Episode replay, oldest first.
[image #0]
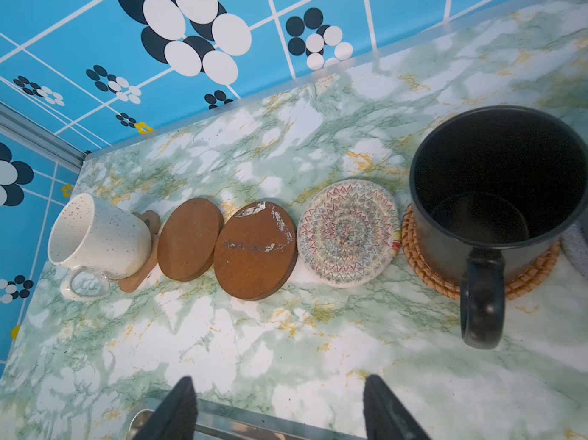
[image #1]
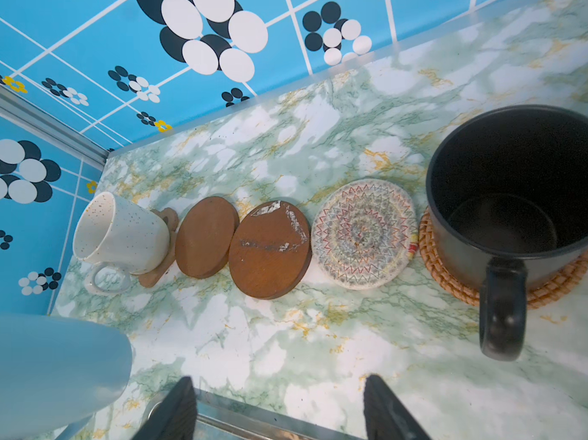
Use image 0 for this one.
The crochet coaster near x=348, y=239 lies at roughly 27.9 cm from the camera.
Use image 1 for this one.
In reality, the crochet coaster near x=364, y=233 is 9.9 cm wide.
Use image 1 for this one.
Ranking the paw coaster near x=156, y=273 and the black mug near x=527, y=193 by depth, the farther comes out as the paw coaster.
